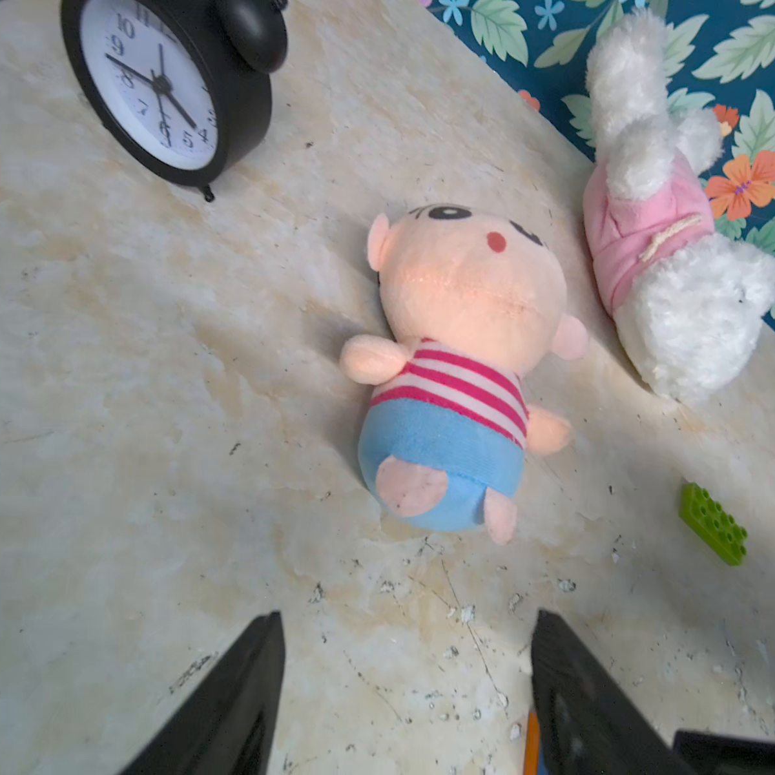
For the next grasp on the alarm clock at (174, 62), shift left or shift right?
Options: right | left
left
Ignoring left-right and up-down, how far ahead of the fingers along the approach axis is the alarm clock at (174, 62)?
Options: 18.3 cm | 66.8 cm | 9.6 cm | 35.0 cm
18.3 cm
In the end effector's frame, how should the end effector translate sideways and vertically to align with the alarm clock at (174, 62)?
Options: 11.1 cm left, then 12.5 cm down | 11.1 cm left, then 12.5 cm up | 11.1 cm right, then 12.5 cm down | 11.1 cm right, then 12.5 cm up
11.1 cm left, then 12.5 cm up
